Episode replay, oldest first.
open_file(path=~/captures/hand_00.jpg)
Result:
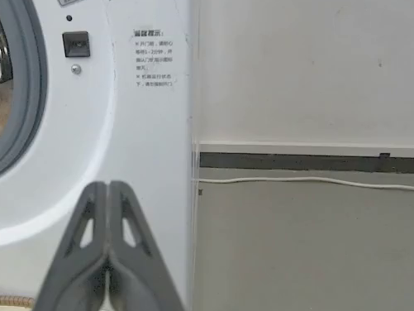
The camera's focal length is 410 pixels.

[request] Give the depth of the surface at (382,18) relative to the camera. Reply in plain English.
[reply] The camera is separated from the surface at (382,18) by 839 millimeters.
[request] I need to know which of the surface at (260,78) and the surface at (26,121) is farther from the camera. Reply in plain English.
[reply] Checking the surface at (260,78) against the surface at (26,121), the farther from the camera turns out to be the surface at (260,78).
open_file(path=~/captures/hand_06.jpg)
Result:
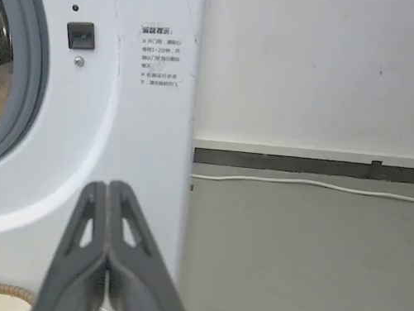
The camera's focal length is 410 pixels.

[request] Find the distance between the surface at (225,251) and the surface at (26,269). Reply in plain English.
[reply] The segment joining the surface at (225,251) and the surface at (26,269) has a length of 422 millimeters.
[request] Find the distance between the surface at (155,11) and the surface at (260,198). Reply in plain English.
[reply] Measured in 3D, the distance from the surface at (155,11) to the surface at (260,198) is 687 millimeters.
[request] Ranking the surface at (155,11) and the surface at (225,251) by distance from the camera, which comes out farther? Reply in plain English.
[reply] Of the pair the surface at (155,11) and the surface at (225,251), the one farther out is the surface at (225,251).
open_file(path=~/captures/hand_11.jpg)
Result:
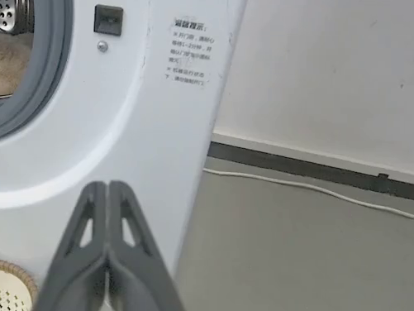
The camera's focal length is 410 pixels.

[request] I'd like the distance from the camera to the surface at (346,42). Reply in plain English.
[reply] The distance from the camera to the surface at (346,42) comes out to 835 millimeters.
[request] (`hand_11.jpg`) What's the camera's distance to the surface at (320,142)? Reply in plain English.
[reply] From where the picture was taken, the surface at (320,142) is about 956 millimeters away.
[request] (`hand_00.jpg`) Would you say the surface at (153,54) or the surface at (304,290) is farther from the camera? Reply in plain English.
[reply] Of the surface at (153,54) and the surface at (304,290), the more remote from the camera is the surface at (304,290).
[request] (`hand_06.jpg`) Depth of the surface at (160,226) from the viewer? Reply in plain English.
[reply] From where the picture was taken, the surface at (160,226) is about 406 millimeters away.
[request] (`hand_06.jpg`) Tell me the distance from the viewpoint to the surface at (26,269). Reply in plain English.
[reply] The depth of the surface at (26,269) is 464 millimeters.
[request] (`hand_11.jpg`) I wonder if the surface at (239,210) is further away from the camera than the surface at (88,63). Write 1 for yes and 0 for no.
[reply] 1
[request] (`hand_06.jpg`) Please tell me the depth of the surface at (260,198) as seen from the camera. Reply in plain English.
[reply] Seen from the camera, the surface at (260,198) lies at a depth of 936 millimeters.
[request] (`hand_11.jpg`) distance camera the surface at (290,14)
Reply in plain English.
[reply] The estimated depth of the surface at (290,14) from the camera is 815 millimeters.
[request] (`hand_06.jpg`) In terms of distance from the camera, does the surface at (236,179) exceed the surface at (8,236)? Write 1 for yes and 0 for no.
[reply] 1
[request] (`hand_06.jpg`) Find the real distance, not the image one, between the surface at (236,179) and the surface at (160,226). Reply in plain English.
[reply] The distance separating the surface at (236,179) and the surface at (160,226) is roughly 591 millimeters.
